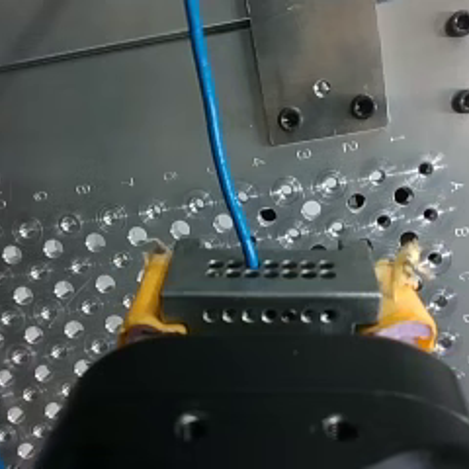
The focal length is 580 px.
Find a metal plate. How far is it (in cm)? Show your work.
Position in the image: (315, 67)
Edges: (258, 73), (379, 61)
Apparent size = sqrt((379 - 258)^2 + (73 - 61)^2) = 122 px
Actual size: about 5.0 cm
Distance from the camera = focal length * actual size / apparent size = 580 * 5.0 / 122 = 23.8 cm
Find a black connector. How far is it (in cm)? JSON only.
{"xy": [262, 276], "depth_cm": 11.8}
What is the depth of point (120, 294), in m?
0.28
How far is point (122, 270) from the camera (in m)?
0.27
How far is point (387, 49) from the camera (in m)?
0.24
